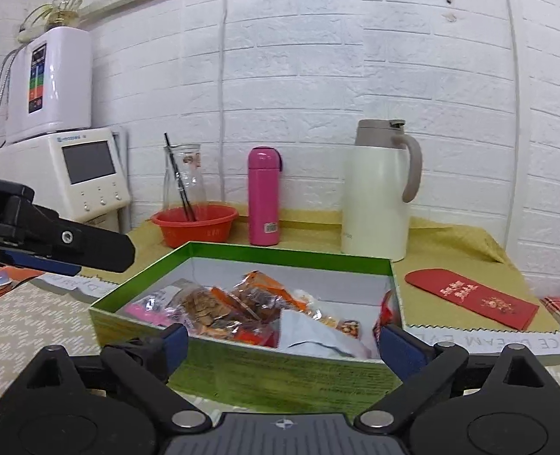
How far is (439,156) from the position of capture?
2.026 feet

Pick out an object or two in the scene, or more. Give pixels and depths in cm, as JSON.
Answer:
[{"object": "red bowl", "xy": [194, 224], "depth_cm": 59.9}, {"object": "snacks", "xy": [241, 308], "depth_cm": 31.3}, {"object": "pink flask", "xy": [265, 196], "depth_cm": 65.5}, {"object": "green box", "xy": [284, 376], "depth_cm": 21.8}, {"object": "red envelope", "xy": [473, 297], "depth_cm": 41.9}, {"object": "worktop", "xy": [447, 308], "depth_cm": 40.0}]

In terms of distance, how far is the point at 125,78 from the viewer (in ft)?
2.522

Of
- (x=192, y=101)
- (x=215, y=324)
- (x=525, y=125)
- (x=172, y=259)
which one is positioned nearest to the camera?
(x=215, y=324)

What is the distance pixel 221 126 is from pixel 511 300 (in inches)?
27.57

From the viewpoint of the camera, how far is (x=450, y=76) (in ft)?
1.856

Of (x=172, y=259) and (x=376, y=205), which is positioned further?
(x=376, y=205)

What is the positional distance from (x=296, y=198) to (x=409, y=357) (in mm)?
641

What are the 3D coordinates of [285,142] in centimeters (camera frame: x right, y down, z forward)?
(1.2, -19.1, 70.4)

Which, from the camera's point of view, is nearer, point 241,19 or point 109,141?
point 241,19

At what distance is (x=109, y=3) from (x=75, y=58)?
0.221 meters

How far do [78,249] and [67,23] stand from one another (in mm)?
922

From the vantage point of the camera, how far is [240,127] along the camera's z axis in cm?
72.3

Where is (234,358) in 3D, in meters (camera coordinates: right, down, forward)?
(-0.034, 0.098, 0.225)

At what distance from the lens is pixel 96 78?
2.607 feet

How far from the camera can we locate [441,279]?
486mm

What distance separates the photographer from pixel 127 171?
837 millimetres

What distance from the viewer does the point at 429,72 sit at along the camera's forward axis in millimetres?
577
